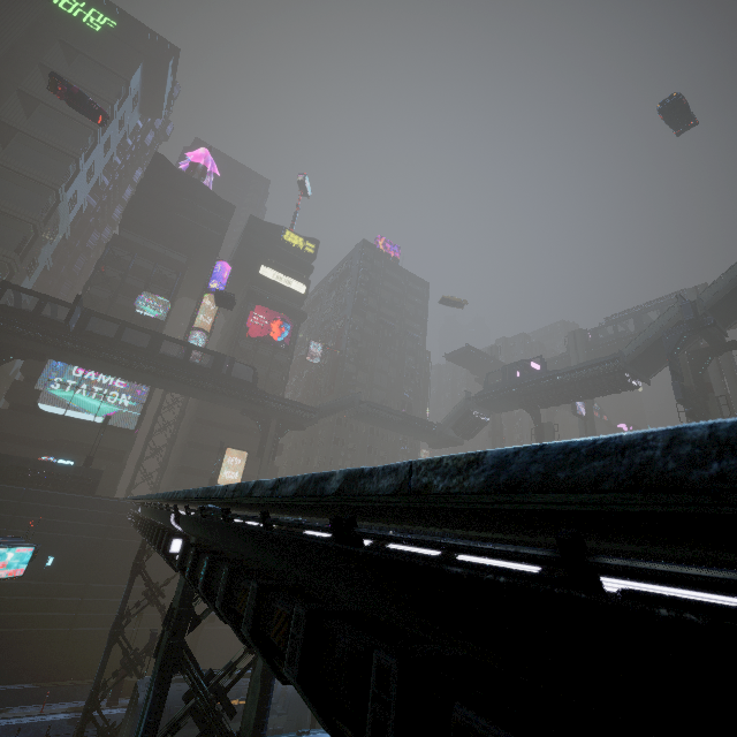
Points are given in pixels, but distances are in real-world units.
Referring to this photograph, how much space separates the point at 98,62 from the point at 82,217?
25.9m

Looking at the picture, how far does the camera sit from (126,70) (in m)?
57.7

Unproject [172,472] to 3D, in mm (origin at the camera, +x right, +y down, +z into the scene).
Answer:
(-24310, 12903, 45625)

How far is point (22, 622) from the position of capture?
2547cm

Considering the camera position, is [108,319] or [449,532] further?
[108,319]

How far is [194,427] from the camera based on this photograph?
147 ft

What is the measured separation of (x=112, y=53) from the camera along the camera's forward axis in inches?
2253

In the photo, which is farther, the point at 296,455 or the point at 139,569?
the point at 296,455

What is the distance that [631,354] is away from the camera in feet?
114

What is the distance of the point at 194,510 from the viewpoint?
8516 mm

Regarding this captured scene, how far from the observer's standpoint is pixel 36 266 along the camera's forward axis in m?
50.4

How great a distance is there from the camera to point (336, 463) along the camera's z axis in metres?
53.1

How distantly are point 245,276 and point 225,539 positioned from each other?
186ft

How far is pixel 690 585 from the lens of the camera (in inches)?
50.3

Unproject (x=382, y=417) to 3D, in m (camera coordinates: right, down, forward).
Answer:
(1.91, 6.50, 48.94)

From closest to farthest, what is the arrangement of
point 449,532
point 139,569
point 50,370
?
point 449,532 < point 139,569 < point 50,370

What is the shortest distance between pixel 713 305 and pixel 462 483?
137 ft

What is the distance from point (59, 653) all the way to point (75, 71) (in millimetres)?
72402

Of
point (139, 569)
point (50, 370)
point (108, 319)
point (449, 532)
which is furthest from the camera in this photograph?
point (50, 370)

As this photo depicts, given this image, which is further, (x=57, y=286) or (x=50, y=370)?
(x=57, y=286)

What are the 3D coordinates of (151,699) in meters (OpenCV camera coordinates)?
(-4.94, 7.53, 8.38)

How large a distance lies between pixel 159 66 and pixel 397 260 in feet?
173

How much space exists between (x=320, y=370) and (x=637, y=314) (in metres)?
49.3
